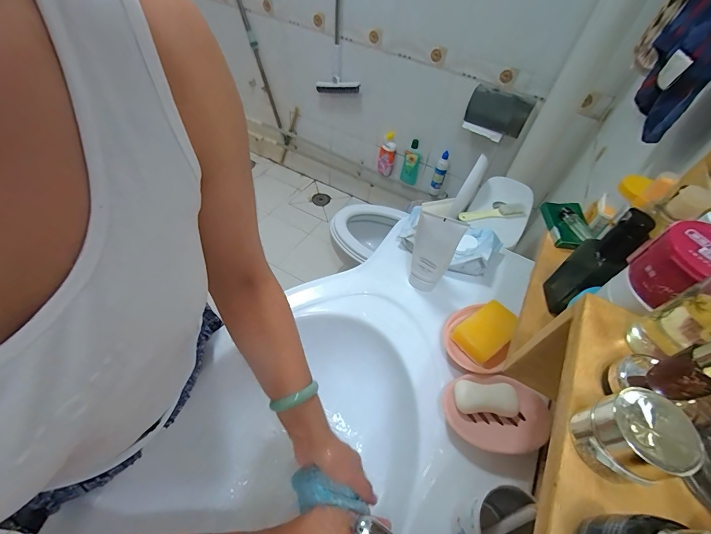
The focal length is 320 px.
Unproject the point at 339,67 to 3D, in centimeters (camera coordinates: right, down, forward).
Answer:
(-7.6, -94.7, 152.7)

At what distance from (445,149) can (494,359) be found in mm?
1247

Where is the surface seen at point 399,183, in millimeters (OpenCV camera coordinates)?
(244, -463, 1778)

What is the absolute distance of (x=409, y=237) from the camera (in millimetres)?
684

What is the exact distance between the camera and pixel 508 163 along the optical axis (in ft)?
4.397

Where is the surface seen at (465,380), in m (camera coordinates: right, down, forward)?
(0.168, 0.173, 0.493)

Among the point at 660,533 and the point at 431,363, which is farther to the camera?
the point at 431,363

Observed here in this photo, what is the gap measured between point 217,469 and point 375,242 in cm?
111.2

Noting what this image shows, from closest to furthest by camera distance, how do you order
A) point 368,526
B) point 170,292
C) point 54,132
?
point 54,132 < point 170,292 < point 368,526

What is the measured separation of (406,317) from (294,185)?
5.448ft

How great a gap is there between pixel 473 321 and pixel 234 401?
0.416 metres

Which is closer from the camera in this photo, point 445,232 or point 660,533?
point 660,533

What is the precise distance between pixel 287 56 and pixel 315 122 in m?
0.333

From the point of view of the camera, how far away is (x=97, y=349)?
0.671 feet

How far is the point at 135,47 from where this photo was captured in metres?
0.172

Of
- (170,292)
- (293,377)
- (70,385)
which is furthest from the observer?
(293,377)

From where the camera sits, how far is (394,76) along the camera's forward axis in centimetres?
143.4

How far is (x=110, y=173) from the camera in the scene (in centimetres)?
17.8

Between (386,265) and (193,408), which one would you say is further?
(386,265)

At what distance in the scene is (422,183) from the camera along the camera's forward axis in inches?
66.64

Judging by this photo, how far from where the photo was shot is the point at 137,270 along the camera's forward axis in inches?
8.25

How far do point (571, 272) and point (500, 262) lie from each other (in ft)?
1.133

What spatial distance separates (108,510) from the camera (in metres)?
0.400
